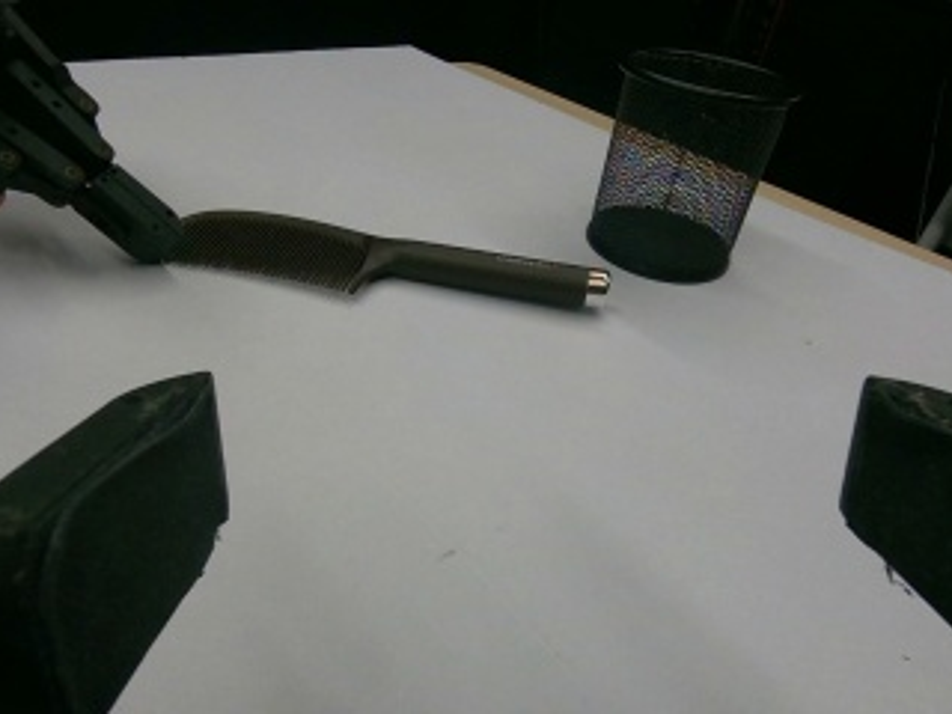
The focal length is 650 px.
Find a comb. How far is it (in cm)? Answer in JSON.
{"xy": [304, 251], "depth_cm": 30.6}
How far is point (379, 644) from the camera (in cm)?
16.8
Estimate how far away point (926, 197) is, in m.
1.555
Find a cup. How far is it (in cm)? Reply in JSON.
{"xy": [700, 117], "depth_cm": 29.5}
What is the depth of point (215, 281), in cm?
29.4
